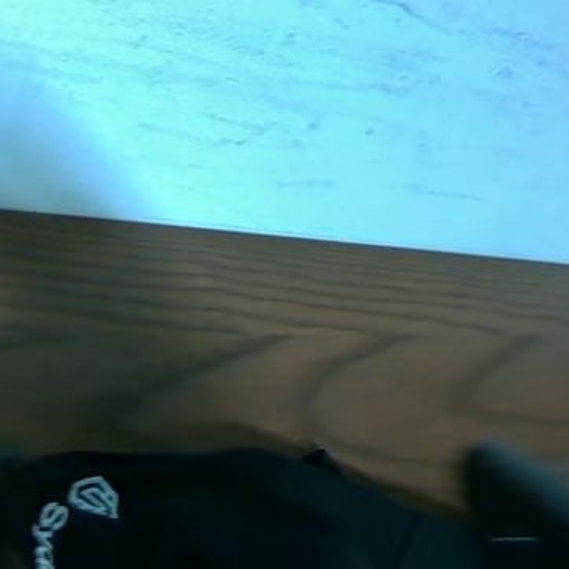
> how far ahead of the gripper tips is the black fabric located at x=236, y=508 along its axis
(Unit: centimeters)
7.2
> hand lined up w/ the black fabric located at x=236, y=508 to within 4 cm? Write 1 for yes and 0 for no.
0
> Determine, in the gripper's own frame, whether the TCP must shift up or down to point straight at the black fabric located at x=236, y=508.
down
